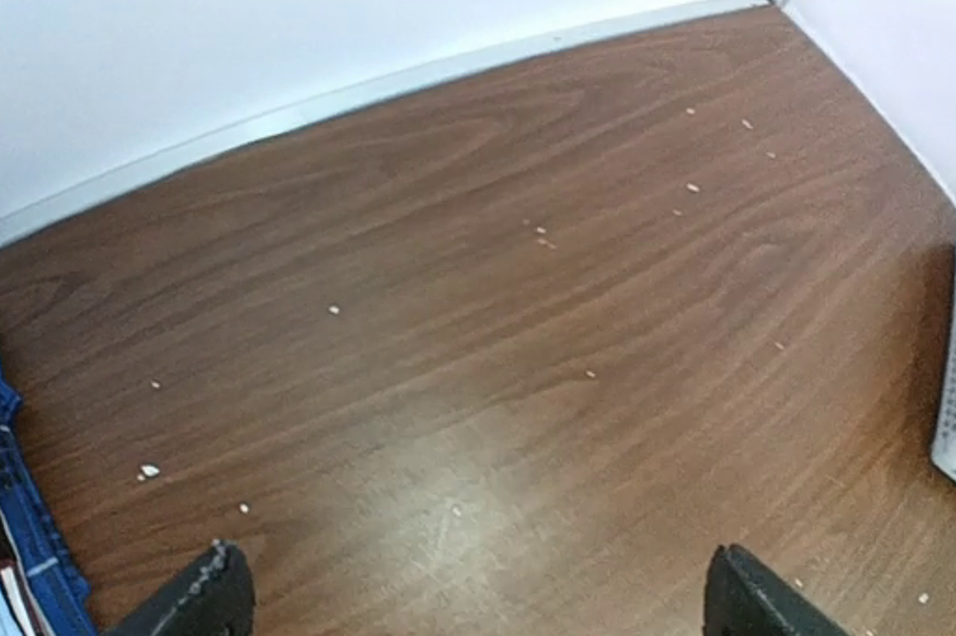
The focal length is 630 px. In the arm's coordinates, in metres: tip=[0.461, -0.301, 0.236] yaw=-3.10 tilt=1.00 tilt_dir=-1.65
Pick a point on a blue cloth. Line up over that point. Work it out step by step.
Blue cloth: at (56, 584)
Where the gripper would land: (396, 601)
Error right in the picture: about -0.170 m
Error up in the picture: about -0.016 m (as if seen from straight overhead; perspective puts the point's pixel above the landing spot)
Picture right, in the arm's axes = (cos(yaw), sin(yaw)) = (cos(-3.10), sin(-3.10)) = (-0.999, -0.042)
Picture up, in the arm's axes = (-sin(yaw), cos(yaw)) = (0.042, -0.999)
Move = error right * picture right + error up * picture up = -0.170 * (-0.999, -0.042) + (-0.016) * (0.042, -0.999) = (0.169, 0.023) m
New position = tip + move = (0.461, -0.301) + (0.169, 0.023) = (0.630, -0.278) m
Distance to move = sqrt(0.169^2 + 0.023^2) = 0.171 m
Already lined up (within 0.02 m)? 0.171 >= 0.02, so no
